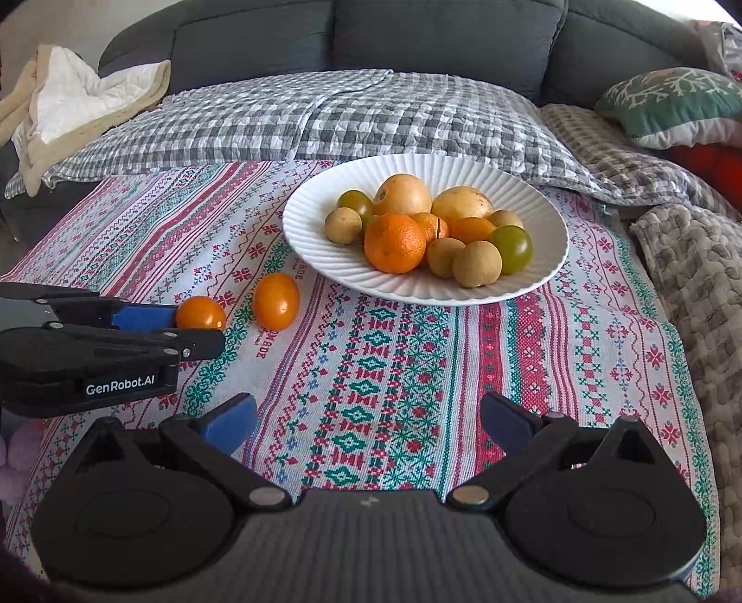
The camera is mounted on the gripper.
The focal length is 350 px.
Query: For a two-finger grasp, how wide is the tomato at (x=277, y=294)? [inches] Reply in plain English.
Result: About 1.2 inches.
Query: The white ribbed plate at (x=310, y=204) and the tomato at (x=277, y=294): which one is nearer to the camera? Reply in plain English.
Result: The tomato is nearer.
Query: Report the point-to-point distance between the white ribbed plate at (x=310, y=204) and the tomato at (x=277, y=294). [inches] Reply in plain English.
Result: Roughly 3.7 inches in a straight line.
